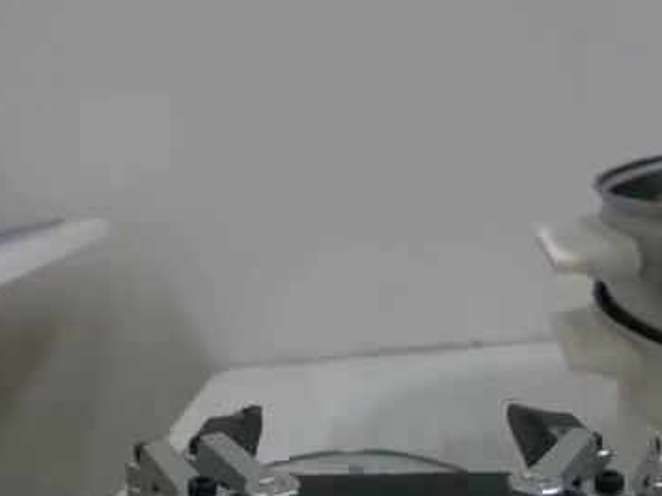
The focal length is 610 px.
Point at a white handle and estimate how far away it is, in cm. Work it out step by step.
Location: (586, 248)
Opposite edges: (543, 247), (636, 247)
Apparent span = 636 − 543 = 93 px
Actual span ≈ 5.0 cm
Depth = focal length × actual span / apparent span = 610 × 5.0 / 93 = 32.8 cm
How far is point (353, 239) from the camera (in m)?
0.70
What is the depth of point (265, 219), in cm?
70.5
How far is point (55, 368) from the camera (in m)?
0.79
